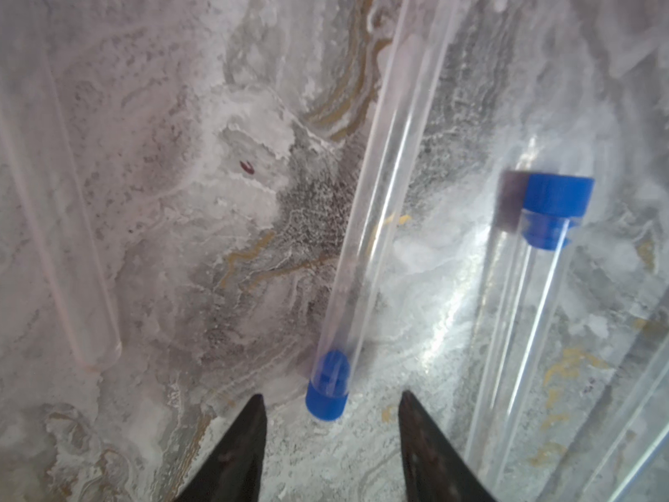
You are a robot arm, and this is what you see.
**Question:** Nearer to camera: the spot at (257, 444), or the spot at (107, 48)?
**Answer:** The spot at (257, 444) is nearer the lens.

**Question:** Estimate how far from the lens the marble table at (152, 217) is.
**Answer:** 12.5 cm, roughly.

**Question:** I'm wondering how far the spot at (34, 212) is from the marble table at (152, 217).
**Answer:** I get 4.6 cm.

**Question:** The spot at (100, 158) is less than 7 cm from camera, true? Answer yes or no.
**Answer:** no

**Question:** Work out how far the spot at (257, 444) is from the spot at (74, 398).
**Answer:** approx 11.1 cm

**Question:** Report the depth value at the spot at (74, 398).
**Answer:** About 13.2 cm from the camera.

